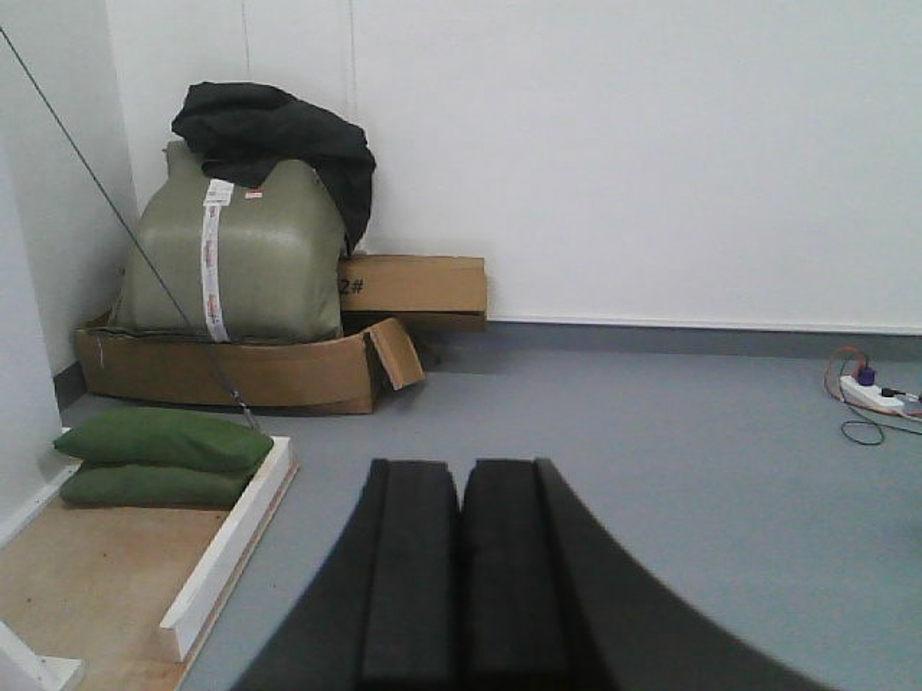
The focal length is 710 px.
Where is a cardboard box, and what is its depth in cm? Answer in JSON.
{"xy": [337, 375], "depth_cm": 197.9}
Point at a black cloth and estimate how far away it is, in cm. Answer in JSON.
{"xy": [248, 125], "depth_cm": 202.7}
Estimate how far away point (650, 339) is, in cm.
246.2
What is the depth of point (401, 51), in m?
2.216
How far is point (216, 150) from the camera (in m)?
2.063
